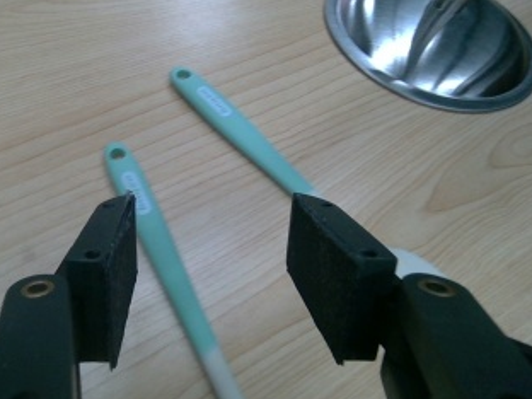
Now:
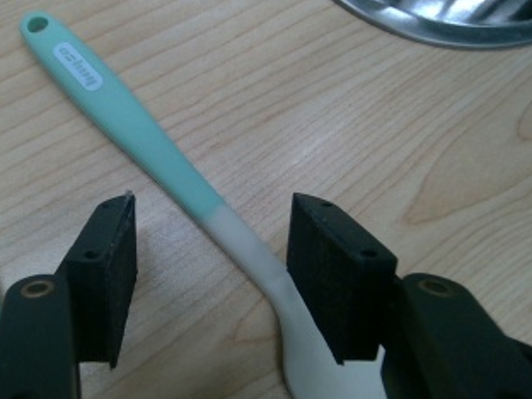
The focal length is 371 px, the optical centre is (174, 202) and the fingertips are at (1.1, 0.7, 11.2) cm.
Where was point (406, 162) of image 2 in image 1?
[422, 175]
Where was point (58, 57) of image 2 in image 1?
[201, 94]
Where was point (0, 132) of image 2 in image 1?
[160, 138]
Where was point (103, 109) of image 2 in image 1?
[231, 129]
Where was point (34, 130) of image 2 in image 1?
[182, 139]
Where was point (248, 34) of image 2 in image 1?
[315, 92]
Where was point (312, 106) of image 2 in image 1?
[360, 138]
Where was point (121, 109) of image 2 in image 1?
[245, 129]
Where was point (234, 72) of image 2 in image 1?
[308, 114]
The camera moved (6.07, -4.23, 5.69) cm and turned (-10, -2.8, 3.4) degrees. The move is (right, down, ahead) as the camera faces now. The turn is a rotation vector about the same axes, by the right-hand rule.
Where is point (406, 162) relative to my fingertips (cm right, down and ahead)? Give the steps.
Same point in image 1: (422, 175)
Lens distortion: small
Corrected for the turn = (422, 175) rotated by (10, 2.8, -3.4) degrees = (454, 90)
Disparity in y = 90 - 162 = -72 px
Pixels from centre = 90 - 202 = -112 px
Depth = (focal length * move down - pixels from centre * move ahead) / disparity = (371 * (-4.23) - (-112) * 5.69) / (-72) = (-1569.33 - (-637.28)) / (-72) = -932.05 / (-72) = 12.9 cm
Right of the camera = (x - centre x) * depth / focal length = (406 - 174) * 12.9 / 371 = 8.1 cm
Down from the camera = (y - centre y) * depth / focal length = (162 - 202) * 12.9 / 371 = -1.4 cm
From the fingertips = (right, down, depth) - fingertips = (8.1, -1.4, 12.9) - (1.1, 0.7, 11.2) = (7.0, -2.1, 1.7) cm
Between the fingers? no
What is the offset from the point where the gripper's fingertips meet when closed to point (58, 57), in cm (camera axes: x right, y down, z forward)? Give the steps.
Same point in image 1: (201, 94)
Lens distortion: small
Corrected for the turn = (201, 94) rotated by (10, 2.8, -3.4) degrees = (213, 16)
Disparity in x = 213 - 58 = 155 px
Pixels from centre = 213 - 174 = 39 px
Depth = (focal length * move right - pixels from centre * move ahead) / disparity = (371 * 6.07 - 39 * 5.69) / 155 = (2251.97 - 221.91) / 155 = 2030.06 / 155 = 13.1 cm
Right of the camera = (x - centre x) * depth / focal length = (58 - 174) * 13.1 / 371 = -4.1 cm
Down from the camera = (y - centre y) * depth / focal length = (57 - 202) * 13.1 / 371 = -5.1 cm
From the fingertips = (right, down, depth) - fingertips = (-4.1, -5.1, 13.1) - (1.1, 0.7, 11.2) = (-5.2, -5.8, 1.9) cm
Between the fingers? no
